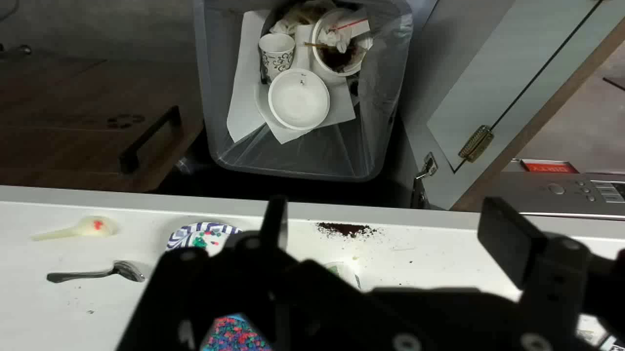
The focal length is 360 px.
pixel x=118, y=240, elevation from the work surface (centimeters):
0.0
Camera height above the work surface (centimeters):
37.2
